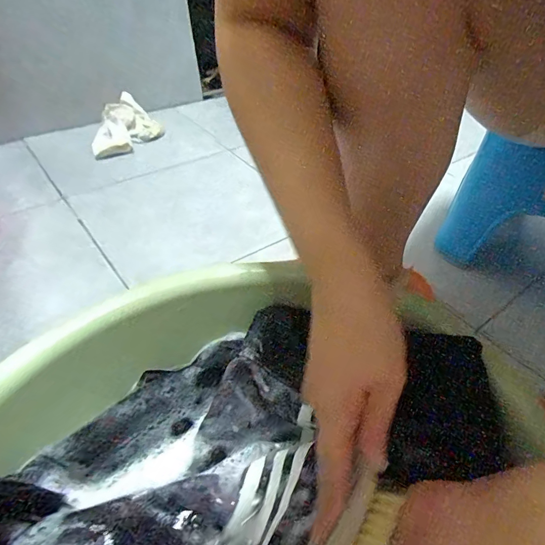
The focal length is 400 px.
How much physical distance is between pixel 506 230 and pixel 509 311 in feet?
0.34

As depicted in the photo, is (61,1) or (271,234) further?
(61,1)

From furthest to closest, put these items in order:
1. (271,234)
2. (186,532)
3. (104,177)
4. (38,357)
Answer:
(104,177) > (271,234) > (38,357) > (186,532)

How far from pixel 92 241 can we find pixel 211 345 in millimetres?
333

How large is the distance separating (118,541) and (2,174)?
0.68 meters

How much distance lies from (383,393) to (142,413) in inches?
7.31

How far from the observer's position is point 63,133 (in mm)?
873

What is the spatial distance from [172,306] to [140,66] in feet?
2.45

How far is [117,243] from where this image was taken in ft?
2.05

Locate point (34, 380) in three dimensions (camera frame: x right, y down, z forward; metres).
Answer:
(-0.156, 0.075, 0.312)

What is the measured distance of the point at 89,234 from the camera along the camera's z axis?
646 millimetres

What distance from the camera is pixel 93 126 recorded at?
879 millimetres

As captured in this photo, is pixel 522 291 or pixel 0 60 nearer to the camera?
pixel 522 291

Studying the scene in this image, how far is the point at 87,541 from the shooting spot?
0.910 ft

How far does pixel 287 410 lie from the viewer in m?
0.31

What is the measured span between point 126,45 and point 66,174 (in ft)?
1.04

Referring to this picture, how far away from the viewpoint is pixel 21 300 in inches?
21.51

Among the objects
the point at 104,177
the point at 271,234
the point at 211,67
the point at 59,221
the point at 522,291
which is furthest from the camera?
the point at 211,67

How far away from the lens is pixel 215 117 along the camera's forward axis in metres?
0.94

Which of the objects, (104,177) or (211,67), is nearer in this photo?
(104,177)

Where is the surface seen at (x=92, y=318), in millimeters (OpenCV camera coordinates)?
(-131, 36, 341)

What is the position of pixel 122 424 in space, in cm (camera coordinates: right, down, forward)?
(-10.2, 11.2, 31.6)

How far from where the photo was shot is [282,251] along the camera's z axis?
1.950 ft
